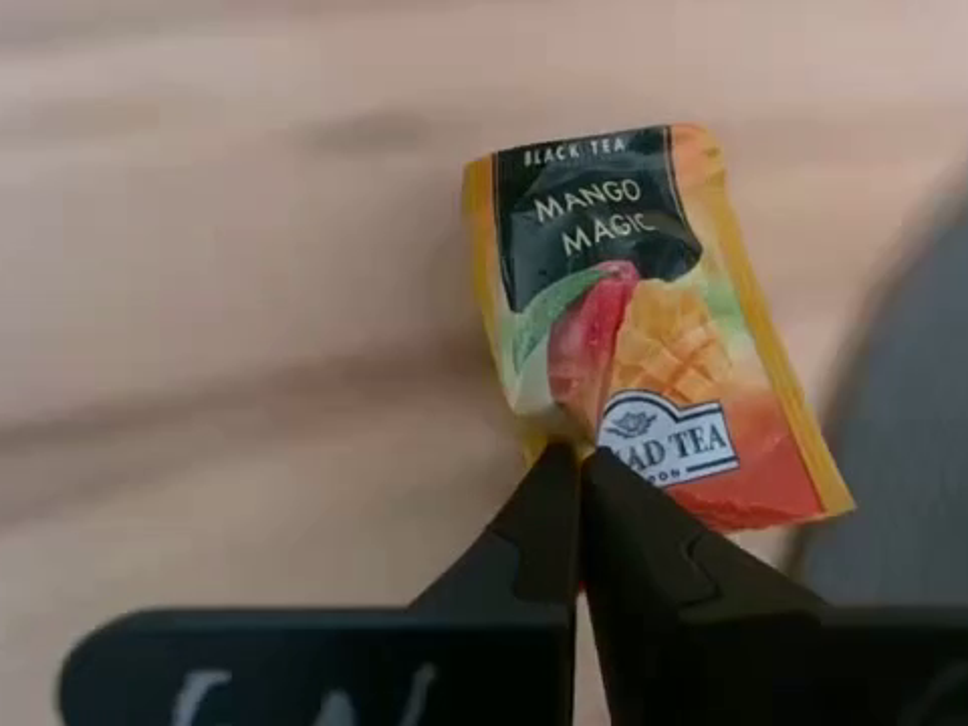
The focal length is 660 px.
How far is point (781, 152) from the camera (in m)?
0.12
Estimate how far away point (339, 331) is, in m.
0.10
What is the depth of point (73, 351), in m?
0.09
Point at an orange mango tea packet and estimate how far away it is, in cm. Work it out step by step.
Pixel: (646, 321)
Edges: (506, 395), (762, 297)
Size in the image = √((762 − 506)² + (395 − 297)²) = 274 px
Actual size ≈ 4.4 cm
Depth = focal length × actual size / size in the image = 660 × 4.4 / 274 = 10.6 cm
